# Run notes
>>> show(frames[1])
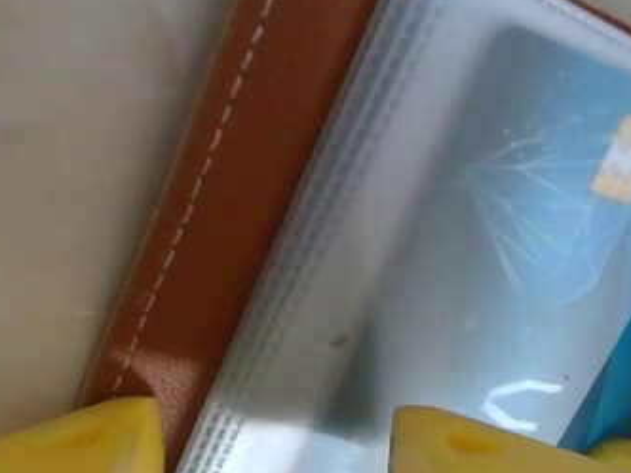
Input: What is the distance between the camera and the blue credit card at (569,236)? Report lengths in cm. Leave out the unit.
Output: 9.9
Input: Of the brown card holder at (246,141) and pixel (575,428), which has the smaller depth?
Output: brown card holder at (246,141)
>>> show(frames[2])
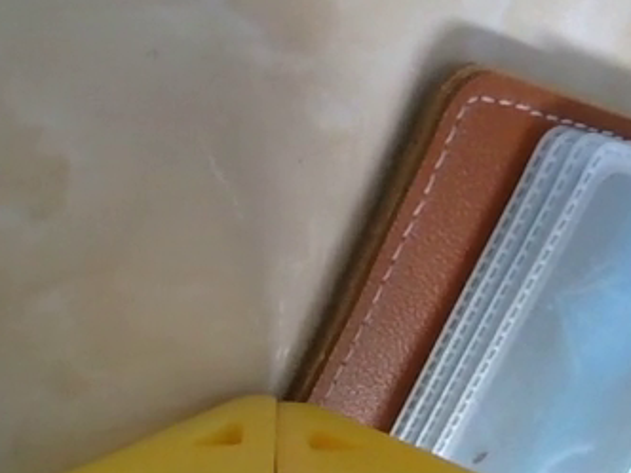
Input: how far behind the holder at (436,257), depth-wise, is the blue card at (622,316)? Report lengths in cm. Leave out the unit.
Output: 2.3
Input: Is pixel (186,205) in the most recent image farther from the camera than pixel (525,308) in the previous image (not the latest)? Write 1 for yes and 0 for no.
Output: 0
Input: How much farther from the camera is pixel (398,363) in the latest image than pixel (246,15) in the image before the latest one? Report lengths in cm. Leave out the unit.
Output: 2.0
